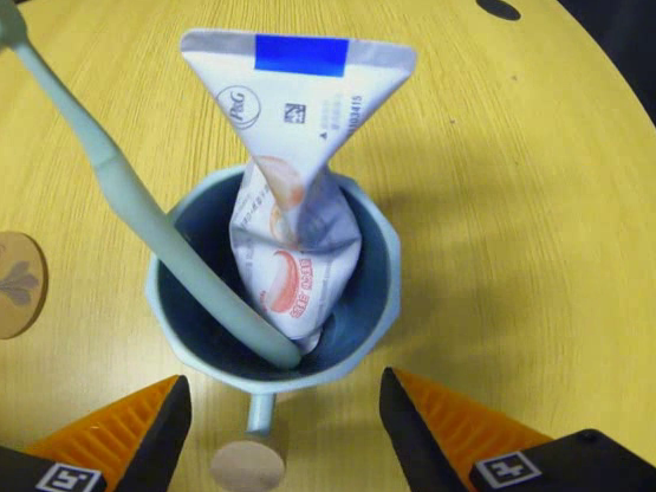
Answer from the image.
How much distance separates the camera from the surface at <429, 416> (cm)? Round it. 11 cm
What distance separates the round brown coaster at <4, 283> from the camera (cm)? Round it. 19 cm
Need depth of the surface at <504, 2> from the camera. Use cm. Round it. 33 cm
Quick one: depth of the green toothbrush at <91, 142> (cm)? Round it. 8 cm
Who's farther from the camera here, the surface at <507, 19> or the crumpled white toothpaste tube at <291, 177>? The surface at <507, 19>
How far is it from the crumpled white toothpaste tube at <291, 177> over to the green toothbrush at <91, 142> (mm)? 53 mm
